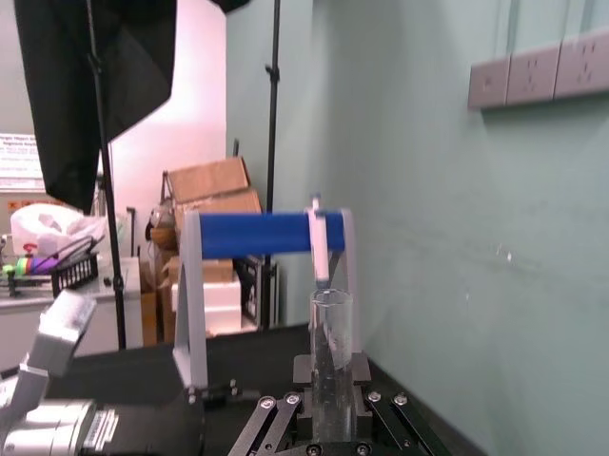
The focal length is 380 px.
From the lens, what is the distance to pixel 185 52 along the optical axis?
7.898ft

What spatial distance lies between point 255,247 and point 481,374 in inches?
23.18

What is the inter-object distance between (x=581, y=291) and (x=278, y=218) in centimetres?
52.6

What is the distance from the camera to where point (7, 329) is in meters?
1.038

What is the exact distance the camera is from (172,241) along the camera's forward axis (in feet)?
6.781

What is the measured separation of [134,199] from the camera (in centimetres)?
246.5

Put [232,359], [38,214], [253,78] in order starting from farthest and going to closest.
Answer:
[253,78], [38,214], [232,359]

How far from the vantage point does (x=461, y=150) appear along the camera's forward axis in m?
0.833

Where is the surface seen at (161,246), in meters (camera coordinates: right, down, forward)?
(-0.819, 0.070, 2.083)

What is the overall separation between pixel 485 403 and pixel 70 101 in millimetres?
1243

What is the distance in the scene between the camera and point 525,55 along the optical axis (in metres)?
0.656

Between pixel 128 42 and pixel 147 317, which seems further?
pixel 147 317

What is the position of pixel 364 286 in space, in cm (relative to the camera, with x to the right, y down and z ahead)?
(18.1, 16.8, 119.9)

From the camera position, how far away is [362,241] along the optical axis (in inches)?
47.10

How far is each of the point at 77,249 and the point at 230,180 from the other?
818mm

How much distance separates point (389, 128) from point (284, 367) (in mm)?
712

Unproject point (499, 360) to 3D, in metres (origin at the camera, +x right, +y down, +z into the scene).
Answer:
(0.398, 0.264, 0.775)

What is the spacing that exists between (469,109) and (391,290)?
528mm

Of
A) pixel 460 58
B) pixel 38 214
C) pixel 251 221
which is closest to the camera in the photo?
pixel 251 221

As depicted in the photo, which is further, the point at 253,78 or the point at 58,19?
the point at 253,78

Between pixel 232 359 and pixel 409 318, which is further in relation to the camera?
pixel 409 318

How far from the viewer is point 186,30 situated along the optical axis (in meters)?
2.387

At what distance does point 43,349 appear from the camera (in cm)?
23.8
